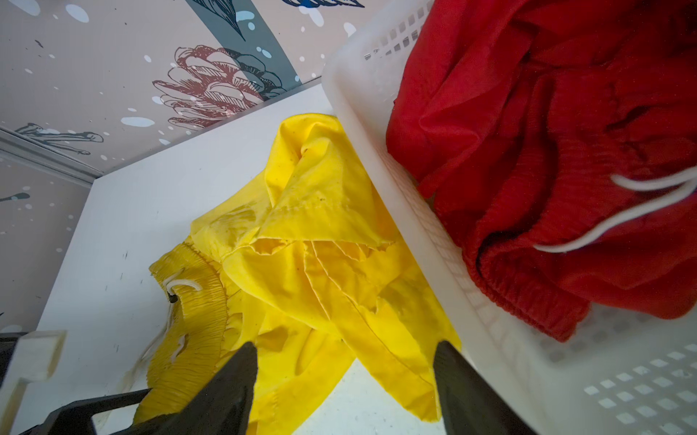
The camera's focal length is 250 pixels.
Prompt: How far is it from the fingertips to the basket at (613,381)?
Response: approx. 21.3 centimeters

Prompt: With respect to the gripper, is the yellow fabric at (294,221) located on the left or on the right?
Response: left

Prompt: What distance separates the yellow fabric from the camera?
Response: approx. 18.7 centimeters

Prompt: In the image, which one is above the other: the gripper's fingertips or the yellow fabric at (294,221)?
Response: the yellow fabric at (294,221)

